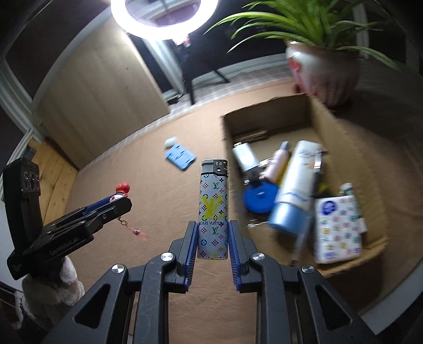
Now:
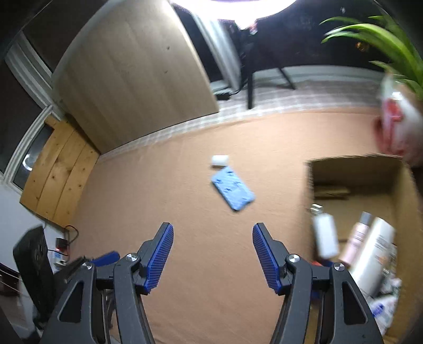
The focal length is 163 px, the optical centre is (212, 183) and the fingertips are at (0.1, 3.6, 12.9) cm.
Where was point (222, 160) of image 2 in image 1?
[171, 141]
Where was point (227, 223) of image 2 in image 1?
[179, 180]
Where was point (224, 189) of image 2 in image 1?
[174, 158]
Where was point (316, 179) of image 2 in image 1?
[237, 131]
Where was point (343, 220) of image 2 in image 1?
[267, 152]
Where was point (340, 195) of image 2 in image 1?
[261, 137]
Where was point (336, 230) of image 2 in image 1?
[256, 156]
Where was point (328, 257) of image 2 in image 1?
[250, 170]
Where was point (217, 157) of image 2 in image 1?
[168, 140]
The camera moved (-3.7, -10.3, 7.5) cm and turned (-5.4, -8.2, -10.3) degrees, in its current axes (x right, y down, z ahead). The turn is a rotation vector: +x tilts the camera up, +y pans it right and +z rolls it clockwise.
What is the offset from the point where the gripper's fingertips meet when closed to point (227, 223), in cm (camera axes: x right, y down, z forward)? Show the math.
Match in image 1: (179, 180)
Lens distortion: small
With the camera's turn undone = (179, 180) rotated by (5.4, 8.2, 10.3) degrees = (205, 161)
Parallax in y = 161 - 223 = -62 px
Pixels from centre = 161 - 183 = -22 px
Depth = (focal length × move down - pixels from centre × move ahead) / parallax = (163 × (-10.3) - (-22) × 7.5) / (-62) = (-1678.9 - (-165)) / (-62) = -1513.9 / (-62) = 24.4 cm
Right of the camera ≈ 2.4 cm
Down from the camera ≈ 6.2 cm
From the fingertips = (right, down, depth) - fingertips = (2.4, 6.2, 24.4) - (0.1, 3.6, 12.9) = (2.3, 2.6, 11.5) cm
Between the fingers? no
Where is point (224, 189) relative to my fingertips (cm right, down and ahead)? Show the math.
Match in image 1: (174, 158)
Lens distortion: small
With the camera's turn undone = (174, 158) rotated by (5.4, 8.2, 10.3) degrees = (204, 138)
Parallax in y = 138 - 189 = -51 px
Pixels from centre = 138 - 183 = -45 px
Depth = (focal length × move down - pixels from centre × move ahead) / parallax = (163 × (-10.3) - (-45) × 7.5) / (-51) = (-1678.9 - (-337.5)) / (-51) = -1341.4 / (-51) = 26.3 cm
Right of the camera = (x - centre x) × depth / focal length = (224 - 212) × 26.3 / 163 = 1.9 cm
Down from the camera = (y - centre y) × depth / focal length = (189 - 183) × 26.3 / 163 = 1.0 cm
From the fingertips = (right, down, depth) - fingertips = (1.9, 1.0, 26.3) - (0.1, 3.6, 12.9) = (1.8, -2.6, 13.4) cm
Between the fingers? no
